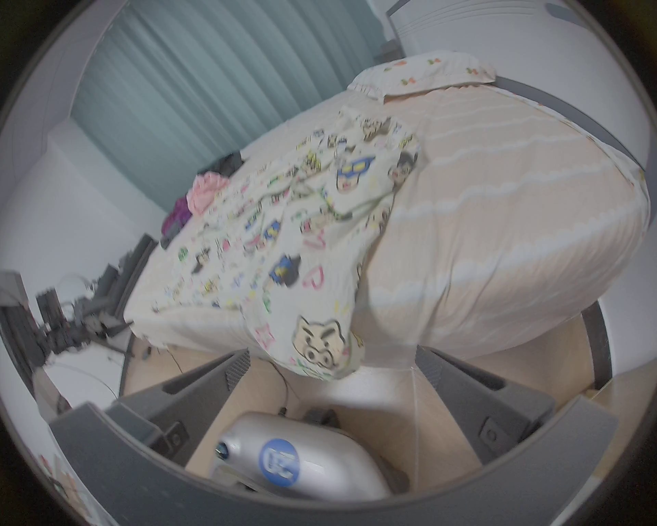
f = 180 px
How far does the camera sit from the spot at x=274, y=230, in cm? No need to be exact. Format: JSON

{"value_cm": 24}

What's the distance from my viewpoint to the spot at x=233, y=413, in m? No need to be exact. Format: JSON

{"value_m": 0.54}

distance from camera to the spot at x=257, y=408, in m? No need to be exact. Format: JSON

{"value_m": 0.53}

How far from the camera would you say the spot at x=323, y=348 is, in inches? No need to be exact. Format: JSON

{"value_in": 5}

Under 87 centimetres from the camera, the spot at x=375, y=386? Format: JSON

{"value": true}

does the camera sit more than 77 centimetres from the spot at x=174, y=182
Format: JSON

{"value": true}

